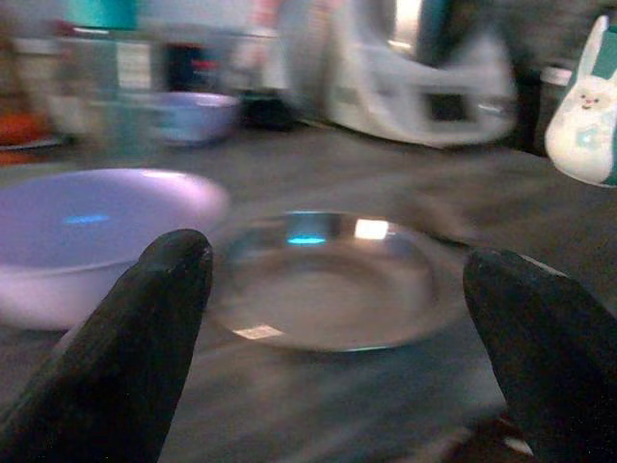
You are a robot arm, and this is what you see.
Which is the closer of the two, pixel (186, 349) or the steel plate @ (328, 281)? Use a full sentence.
Comparing pixel (186, 349) and the steel plate @ (328, 281), the smaller distance from the camera belongs to pixel (186, 349).
What's the camera depth reading for pixel (388, 126) (inches)? Use a full sentence.
The distance between the camera and pixel (388, 126) comes out to 23.0 inches.
Verify: pixel (372, 278) has smaller depth from the camera than pixel (382, 414).
no
Now determine: pixel (400, 339) or pixel (555, 290), which is farther from the camera? Use a full sentence.
Comparing pixel (555, 290) and pixel (400, 339), the more distant object is pixel (400, 339).
how far between the steel plate @ (328, 281) and pixel (388, 126)
Use inches. Use a full sentence.
The distance from the steel plate @ (328, 281) to pixel (388, 126) is 15.2 inches.
depth of pixel (371, 357)
Use inches. Use a full sentence.
The estimated depth of pixel (371, 357) from the camera is 8.6 inches.
how far apart pixel (371, 357) and pixel (186, 349)
Use inches. Use a full sentence.
As the crow flies, pixel (371, 357) to pixel (186, 349) is 6.0 inches.
